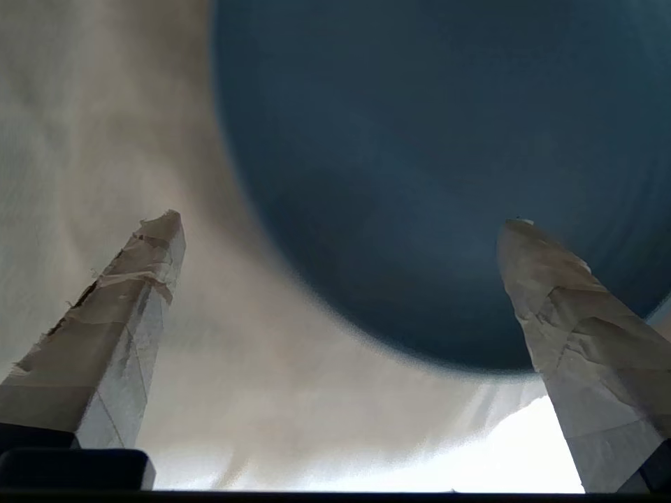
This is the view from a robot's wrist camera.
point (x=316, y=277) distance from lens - 14.4 cm
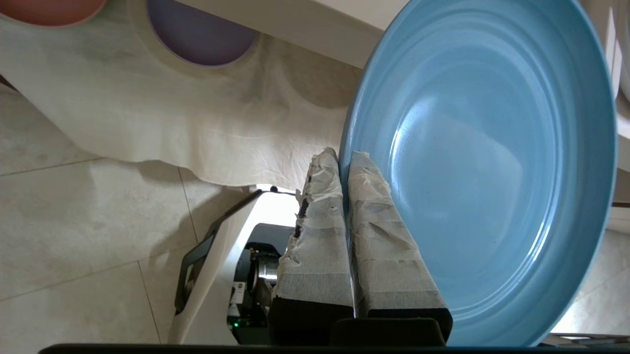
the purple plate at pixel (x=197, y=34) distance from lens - 57.3 cm
